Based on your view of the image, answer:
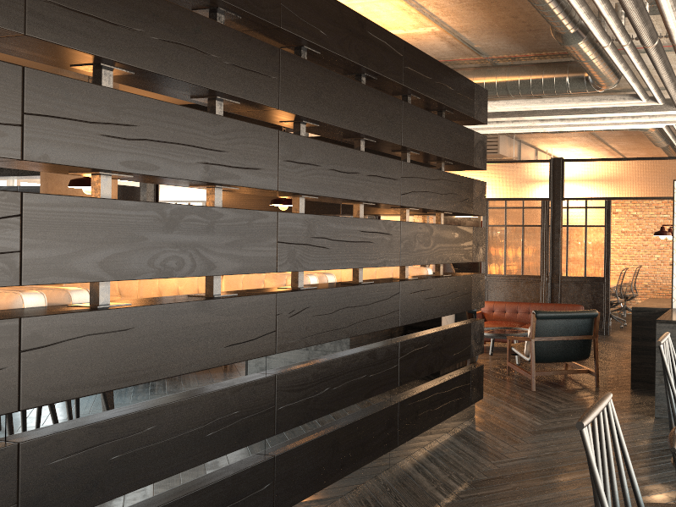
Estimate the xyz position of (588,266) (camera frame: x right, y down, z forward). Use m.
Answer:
(3.94, 0.21, 10.79)

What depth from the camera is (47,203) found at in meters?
2.62

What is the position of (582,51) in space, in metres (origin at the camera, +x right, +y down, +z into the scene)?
(1.59, -1.37, 4.49)

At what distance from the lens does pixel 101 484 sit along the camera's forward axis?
2.80 meters

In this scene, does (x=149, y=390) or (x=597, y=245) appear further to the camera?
(x=597, y=245)

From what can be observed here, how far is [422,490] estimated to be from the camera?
4.16 m

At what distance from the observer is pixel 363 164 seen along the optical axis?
4196mm

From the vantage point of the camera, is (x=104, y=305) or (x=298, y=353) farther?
(x=298, y=353)

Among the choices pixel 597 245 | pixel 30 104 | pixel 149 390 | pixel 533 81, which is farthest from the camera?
pixel 597 245

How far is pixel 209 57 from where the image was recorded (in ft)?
10.4

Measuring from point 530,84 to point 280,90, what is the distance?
299 centimetres

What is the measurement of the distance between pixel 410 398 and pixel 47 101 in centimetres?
292

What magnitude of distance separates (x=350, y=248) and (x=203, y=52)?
4.50ft

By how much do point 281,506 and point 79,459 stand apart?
1192 mm

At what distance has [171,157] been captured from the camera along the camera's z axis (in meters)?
3.03

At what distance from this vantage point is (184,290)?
4773mm

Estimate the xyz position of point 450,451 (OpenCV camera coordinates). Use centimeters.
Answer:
(77, 138, 489)

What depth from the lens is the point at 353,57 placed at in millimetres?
4084

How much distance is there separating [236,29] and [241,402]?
68.9 inches

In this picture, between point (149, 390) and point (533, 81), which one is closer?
point (149, 390)

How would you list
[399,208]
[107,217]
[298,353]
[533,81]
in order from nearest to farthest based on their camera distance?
[107,217] → [298,353] → [399,208] → [533,81]

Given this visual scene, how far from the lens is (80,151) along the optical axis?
271cm

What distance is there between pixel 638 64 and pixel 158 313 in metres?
3.46
